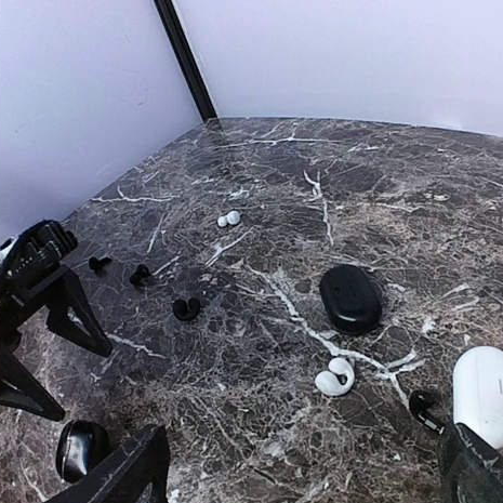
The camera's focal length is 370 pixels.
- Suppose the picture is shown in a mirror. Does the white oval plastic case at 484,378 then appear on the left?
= yes
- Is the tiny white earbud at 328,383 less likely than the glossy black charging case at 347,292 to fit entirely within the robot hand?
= no
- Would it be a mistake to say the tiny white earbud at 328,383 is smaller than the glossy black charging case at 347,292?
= no
